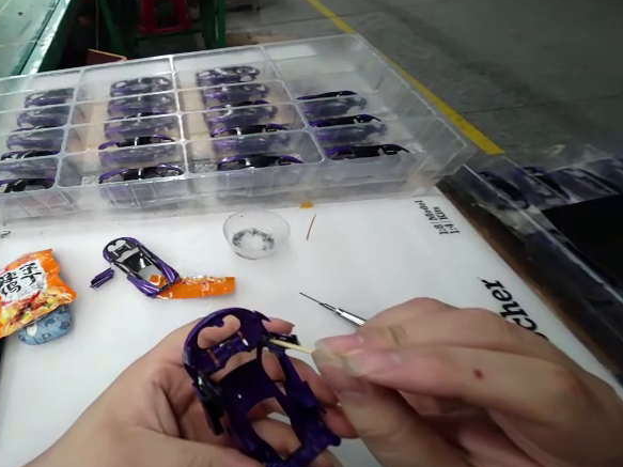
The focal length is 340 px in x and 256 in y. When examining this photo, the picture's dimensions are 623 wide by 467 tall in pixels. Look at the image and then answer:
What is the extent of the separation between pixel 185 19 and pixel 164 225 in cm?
258.8

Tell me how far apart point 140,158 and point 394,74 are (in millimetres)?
356

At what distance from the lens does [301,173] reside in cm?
39.9

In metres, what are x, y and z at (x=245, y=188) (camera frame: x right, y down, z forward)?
(-0.071, -0.067, 0.378)

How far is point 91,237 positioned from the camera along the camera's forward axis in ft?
1.157

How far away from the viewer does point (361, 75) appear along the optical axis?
21.20 inches

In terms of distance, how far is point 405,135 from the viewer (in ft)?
1.566

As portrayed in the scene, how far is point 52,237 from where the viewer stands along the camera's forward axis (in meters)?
0.340

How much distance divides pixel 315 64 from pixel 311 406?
0.647m

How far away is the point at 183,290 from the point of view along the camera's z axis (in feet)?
1.074

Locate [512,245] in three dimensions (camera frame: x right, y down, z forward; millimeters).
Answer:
(272, 18, 645)

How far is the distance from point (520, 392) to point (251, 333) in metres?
0.089

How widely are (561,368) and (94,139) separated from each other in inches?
19.20

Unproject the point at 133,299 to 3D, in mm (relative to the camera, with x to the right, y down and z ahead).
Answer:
(-172, 92, 310)

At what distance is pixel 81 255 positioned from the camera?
33.1cm

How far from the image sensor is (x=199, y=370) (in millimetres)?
147

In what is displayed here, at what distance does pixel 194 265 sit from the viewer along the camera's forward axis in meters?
0.358

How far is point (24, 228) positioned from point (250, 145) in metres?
0.324
